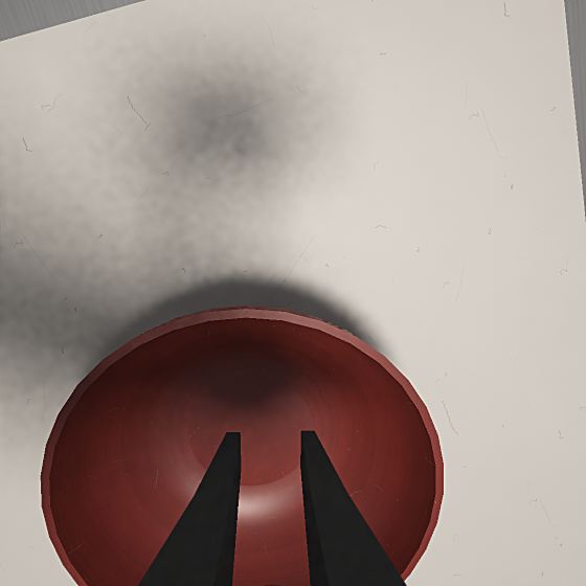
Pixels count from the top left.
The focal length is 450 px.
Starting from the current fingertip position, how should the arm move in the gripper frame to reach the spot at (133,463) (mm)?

left 60 mm, down 37 mm, forward 46 mm

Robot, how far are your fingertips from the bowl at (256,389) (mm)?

59 mm

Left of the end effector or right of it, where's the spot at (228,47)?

left

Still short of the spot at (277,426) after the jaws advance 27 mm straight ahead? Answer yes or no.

yes

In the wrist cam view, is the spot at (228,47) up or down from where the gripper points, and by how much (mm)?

up 131 mm

